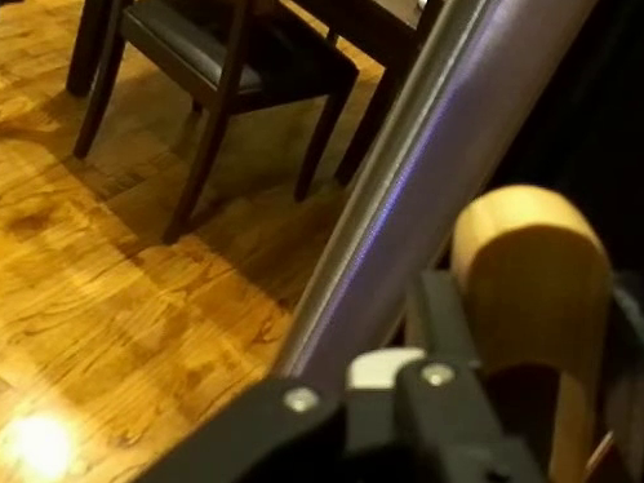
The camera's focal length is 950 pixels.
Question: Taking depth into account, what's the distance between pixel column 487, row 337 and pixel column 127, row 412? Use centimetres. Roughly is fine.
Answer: 186 cm

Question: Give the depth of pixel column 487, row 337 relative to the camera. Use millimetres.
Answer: 162 mm

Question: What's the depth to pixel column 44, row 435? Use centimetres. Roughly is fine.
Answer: 182 cm

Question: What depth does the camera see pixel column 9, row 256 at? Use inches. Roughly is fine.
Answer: 84 in

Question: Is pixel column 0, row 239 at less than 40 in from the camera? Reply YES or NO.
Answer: NO

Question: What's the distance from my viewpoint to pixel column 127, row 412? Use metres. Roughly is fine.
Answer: 1.94 m

